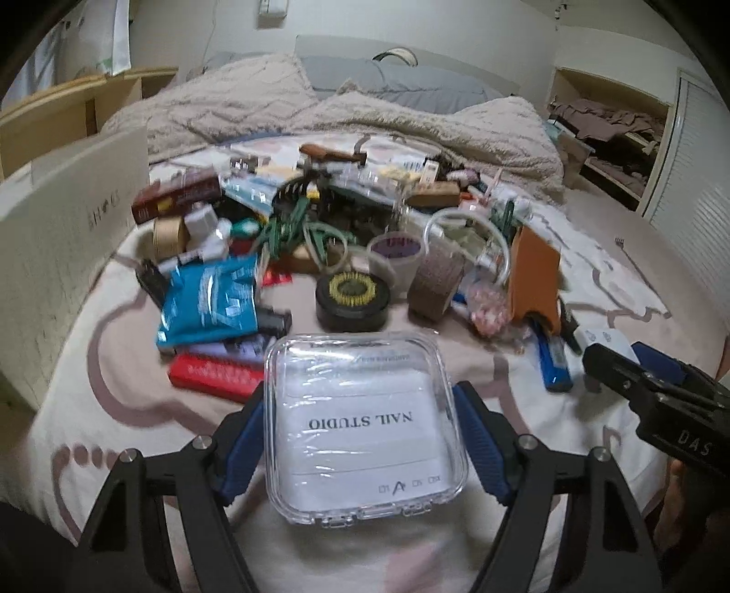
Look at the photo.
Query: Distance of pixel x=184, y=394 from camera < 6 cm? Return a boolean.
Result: False
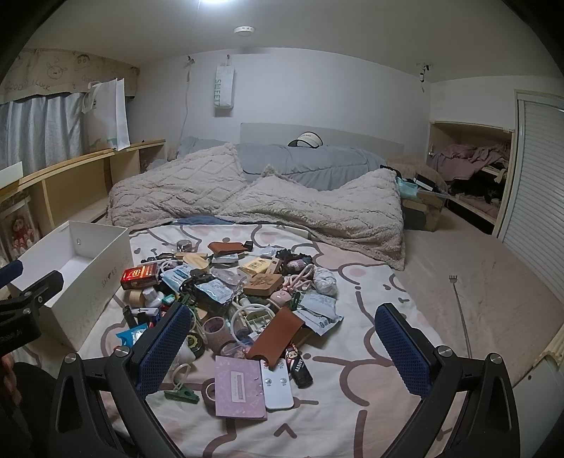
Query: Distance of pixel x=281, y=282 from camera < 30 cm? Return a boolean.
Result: False
